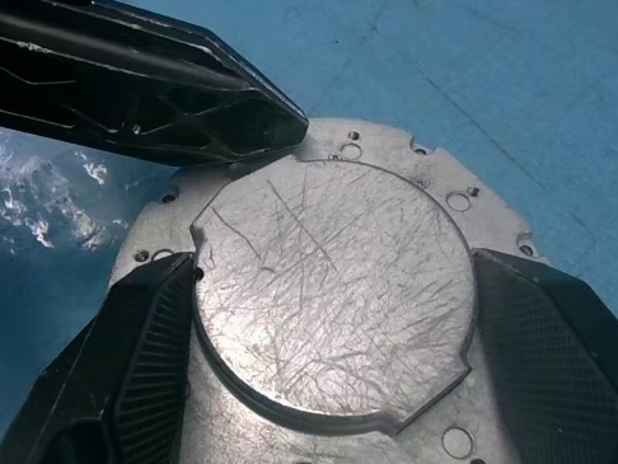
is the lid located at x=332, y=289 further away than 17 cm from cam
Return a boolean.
false
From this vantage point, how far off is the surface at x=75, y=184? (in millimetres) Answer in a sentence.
The distance between the lens and the surface at x=75, y=184 is 156 mm.
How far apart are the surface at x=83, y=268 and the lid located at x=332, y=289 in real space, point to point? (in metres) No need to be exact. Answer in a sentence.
Between the surface at x=83, y=268 and the lid located at x=332, y=289, the distance is 0.08 m.
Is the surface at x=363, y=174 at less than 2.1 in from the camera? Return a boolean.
false
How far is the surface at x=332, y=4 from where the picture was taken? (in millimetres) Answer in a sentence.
The depth of the surface at x=332, y=4 is 210 mm.
